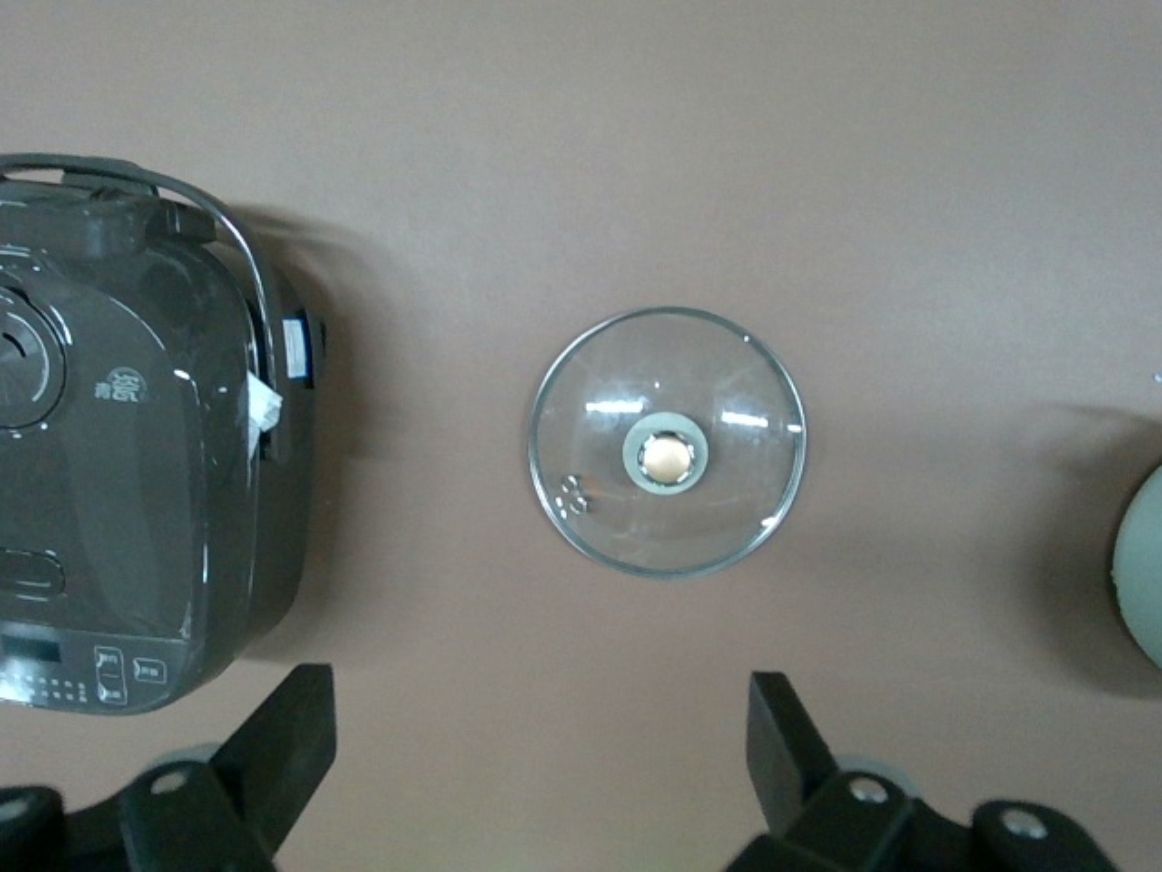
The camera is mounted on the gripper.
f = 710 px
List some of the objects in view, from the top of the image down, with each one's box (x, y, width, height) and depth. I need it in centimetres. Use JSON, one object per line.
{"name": "black rice cooker", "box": [0, 154, 323, 560], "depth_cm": 42.6}
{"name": "glass pot lid", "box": [528, 307, 278, 271], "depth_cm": 57.9}

